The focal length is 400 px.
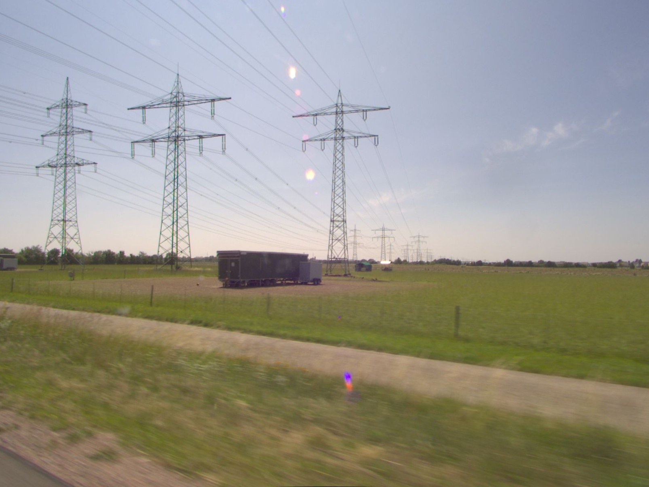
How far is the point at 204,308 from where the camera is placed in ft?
63.2

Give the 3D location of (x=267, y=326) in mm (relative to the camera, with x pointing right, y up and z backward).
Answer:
(-2121, -2913, -14596)

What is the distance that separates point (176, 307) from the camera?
777 inches

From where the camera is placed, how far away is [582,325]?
1614cm

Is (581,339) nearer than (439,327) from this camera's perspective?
Yes

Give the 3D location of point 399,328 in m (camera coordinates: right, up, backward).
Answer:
(2.70, -2.95, -14.38)

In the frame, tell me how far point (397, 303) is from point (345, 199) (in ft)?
167

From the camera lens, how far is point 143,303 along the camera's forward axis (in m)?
21.2

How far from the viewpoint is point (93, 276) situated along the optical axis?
160ft

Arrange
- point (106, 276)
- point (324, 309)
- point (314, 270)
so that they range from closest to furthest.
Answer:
point (324, 309) < point (314, 270) < point (106, 276)

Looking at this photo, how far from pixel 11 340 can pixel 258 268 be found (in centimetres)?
3276

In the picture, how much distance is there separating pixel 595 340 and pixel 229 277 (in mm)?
31635

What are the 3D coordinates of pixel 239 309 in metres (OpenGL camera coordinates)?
(-4.04, -3.00, -18.78)

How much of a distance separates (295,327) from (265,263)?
2738cm

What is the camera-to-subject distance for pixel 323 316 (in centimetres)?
1723

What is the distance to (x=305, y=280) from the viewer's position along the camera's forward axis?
147ft

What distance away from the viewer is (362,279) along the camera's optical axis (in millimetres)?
61064

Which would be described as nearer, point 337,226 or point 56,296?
point 56,296

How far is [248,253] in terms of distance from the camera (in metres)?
38.9

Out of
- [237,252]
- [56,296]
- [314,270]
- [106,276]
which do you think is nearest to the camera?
[56,296]

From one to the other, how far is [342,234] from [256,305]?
5013 cm

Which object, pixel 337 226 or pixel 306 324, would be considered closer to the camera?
pixel 306 324

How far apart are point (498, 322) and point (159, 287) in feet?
98.8
